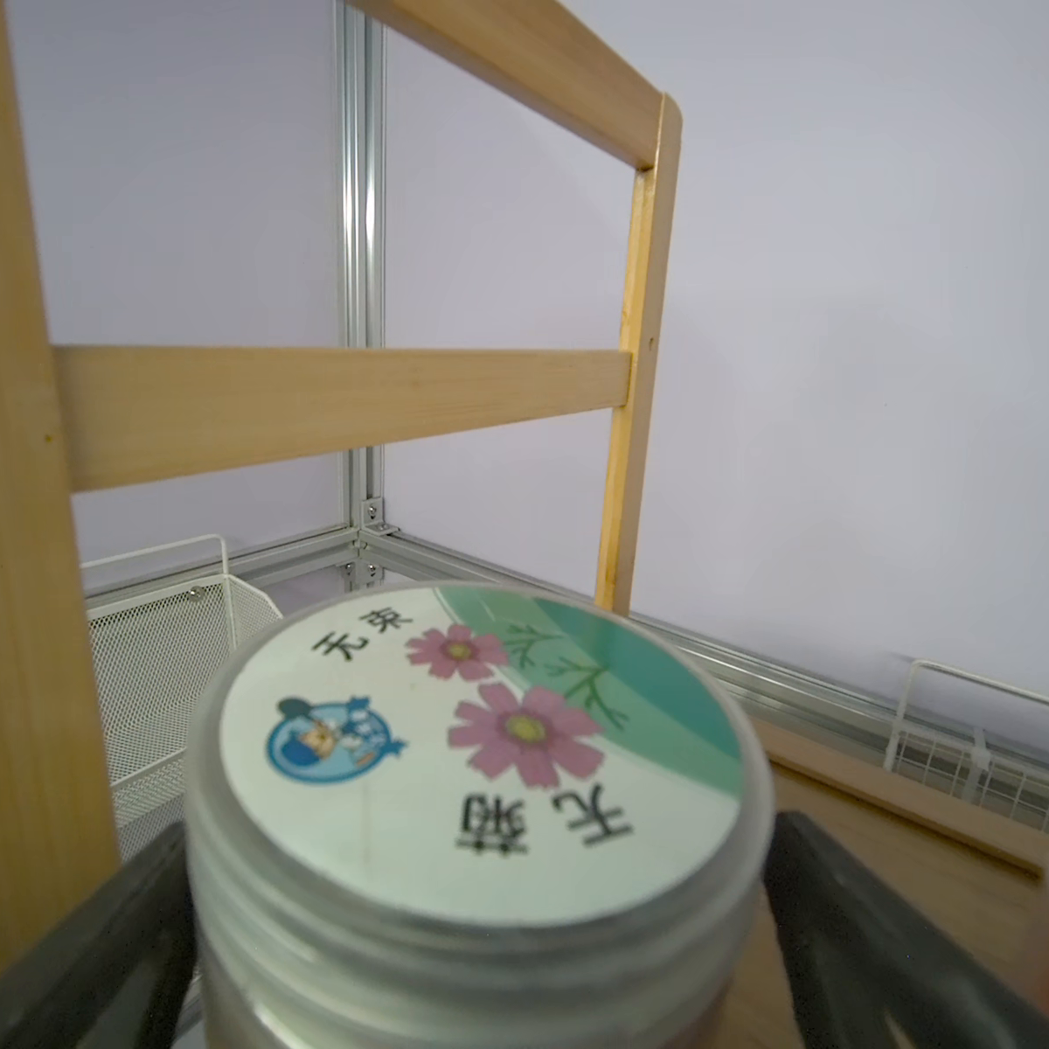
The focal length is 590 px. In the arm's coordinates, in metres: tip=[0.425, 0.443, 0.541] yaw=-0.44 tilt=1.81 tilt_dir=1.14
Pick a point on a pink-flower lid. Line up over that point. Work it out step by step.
Pink-flower lid: at (476, 755)
Where the gripper would land: (485, 847)
Offset right in the picture ≈ -0.001 m
Offset up in the picture ≈ -0.016 m, after correcting for the viewing angle (in raw pixels, the point is above the landing spot)
Picture right, in the arm's axes = (cos(yaw), sin(yaw)) = (cos(-0.44), sin(-0.44)) = (0.905, -0.426)
Picture up, in the arm's axes = (-sin(yaw), cos(yaw)) = (0.426, 0.905)
Move = offset right · picture right + offset up · picture up = -0.001 · (0.905, -0.426) + (-0.016) · (0.426, 0.905) = (-0.008, -0.014) m
Target = tip + move = (0.425, 0.443) + (-0.008, -0.014) = (0.417, 0.429) m
Distance to move = √((-0.008)² + (-0.014)²) = 0.016 m
Lined up already (within 0.02 m)? 0.016 < 0.02, so yes
